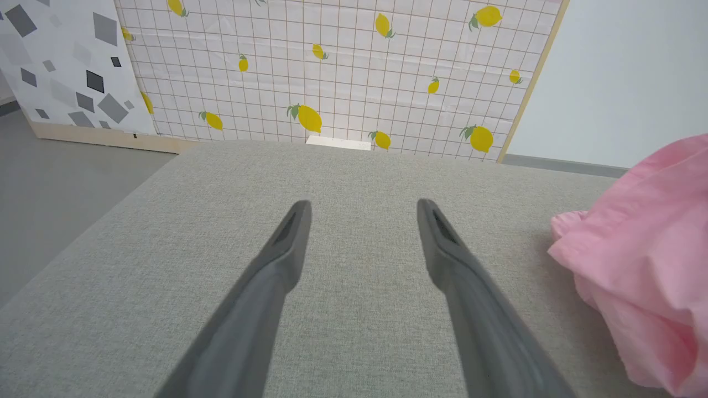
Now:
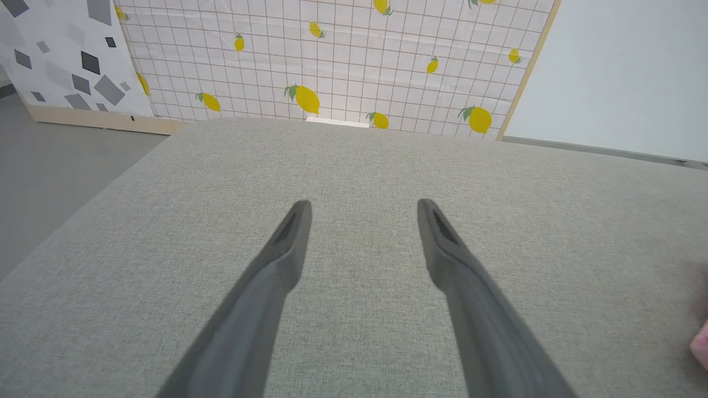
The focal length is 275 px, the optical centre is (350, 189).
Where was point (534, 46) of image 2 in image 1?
[534, 67]
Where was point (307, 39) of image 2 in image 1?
[310, 60]
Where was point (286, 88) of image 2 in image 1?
[289, 108]
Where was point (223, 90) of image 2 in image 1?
[226, 109]
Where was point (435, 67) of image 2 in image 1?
[436, 87]
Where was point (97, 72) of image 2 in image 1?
[101, 90]
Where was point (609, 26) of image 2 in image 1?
[607, 47]
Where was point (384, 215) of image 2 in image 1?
[390, 243]
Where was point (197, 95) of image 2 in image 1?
[200, 114]
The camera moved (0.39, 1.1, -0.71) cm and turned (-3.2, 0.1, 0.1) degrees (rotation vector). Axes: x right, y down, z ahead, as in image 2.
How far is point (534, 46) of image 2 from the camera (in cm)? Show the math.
Same point in image 1: (534, 67)
Lens distortion: small
Corrected for the turn = (534, 67) rotated by (3.2, -0.1, -0.1) degrees = (538, 48)
Parallax in x = 538 - 534 = 4 px, too small to triangulate
Depth by eye ≈ 71.2 cm
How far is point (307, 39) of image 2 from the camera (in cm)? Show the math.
Same point in image 1: (310, 60)
Lens distortion: small
Corrected for the turn = (310, 60) rotated by (3.2, -0.1, -0.1) degrees = (308, 41)
Parallax in y = 41 - 39 = 2 px, too small to triangulate
Depth by eye ≈ 75.1 cm
